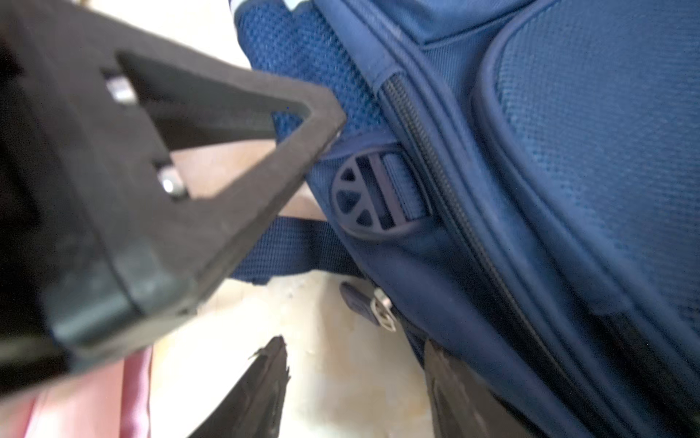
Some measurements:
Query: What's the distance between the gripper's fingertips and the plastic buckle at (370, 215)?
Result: 0.052m
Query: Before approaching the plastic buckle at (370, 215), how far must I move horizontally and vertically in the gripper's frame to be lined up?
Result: 0.007m right, 0.049m up
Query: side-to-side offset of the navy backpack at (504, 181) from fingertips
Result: 0.050m right
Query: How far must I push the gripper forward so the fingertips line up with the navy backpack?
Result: 0.015m
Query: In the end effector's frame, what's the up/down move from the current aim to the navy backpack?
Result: 0.061m up
